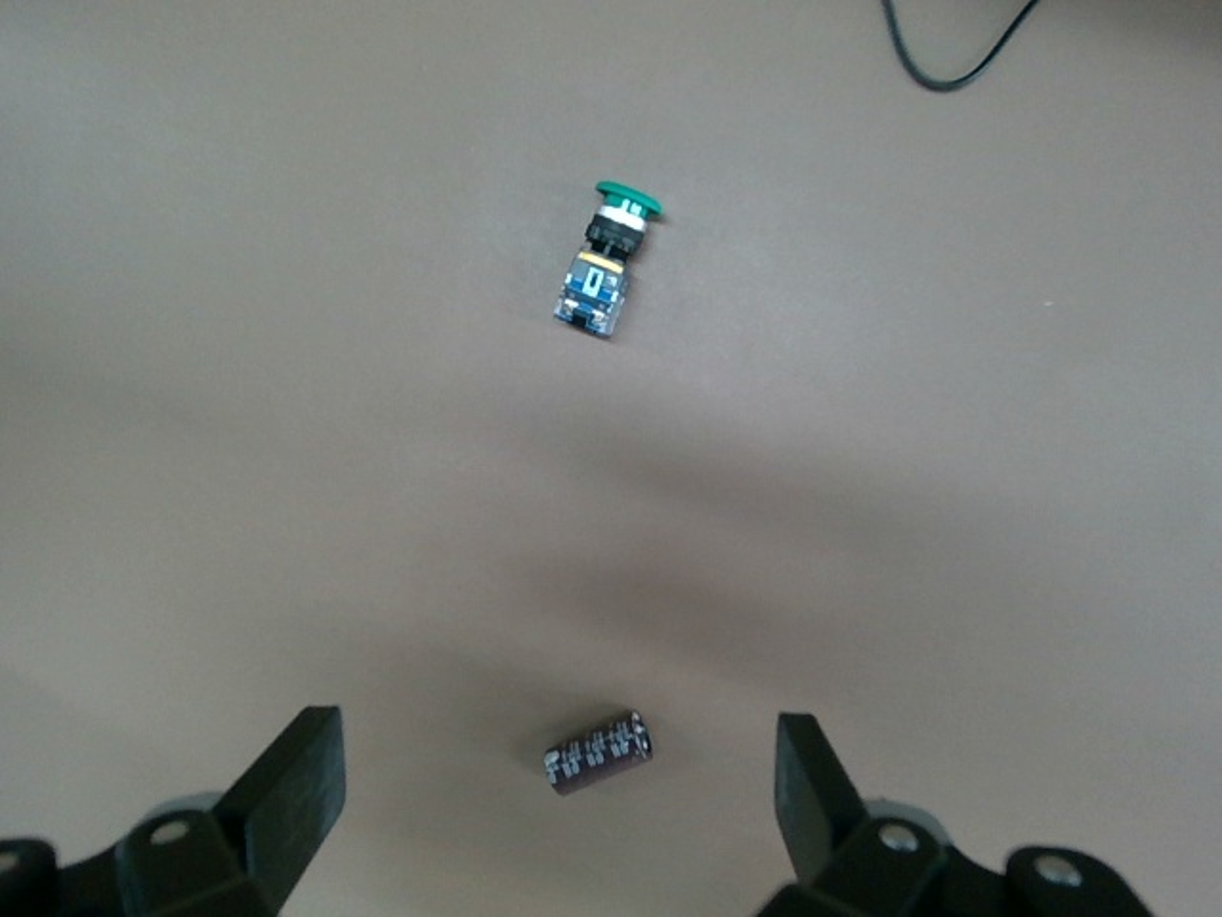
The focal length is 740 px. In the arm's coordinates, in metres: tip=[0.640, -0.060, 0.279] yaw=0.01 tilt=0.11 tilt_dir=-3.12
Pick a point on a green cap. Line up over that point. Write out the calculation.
Green cap: pixel (621, 195)
Going straight down, the gripper lands at: (645, 506)
Gap right in the image ≈ -0.008 m
Gap up in the image ≈ 0.172 m
Image right, in the arm's axes = (cos(yaw), sin(yaw)) = (cos(0.01), sin(0.01)) = (1.000, 0.010)
Image up, in the arm's axes = (-sin(yaw), cos(yaw)) = (-0.010, 1.000)
Move = gap right × image right + gap up × image up = -0.008 × (1.000, 0.010) + 0.172 × (-0.010, 1.000) = (-0.010, 0.172) m
Target = tip + move = (0.640, -0.060) + (-0.010, 0.172) = (0.630, 0.112) m
Length of the move = √((-0.010)² + 0.172²) = 0.172 m
Lined up to begin with (within 0.02 m)? 0.172 ≥ 0.02, so no
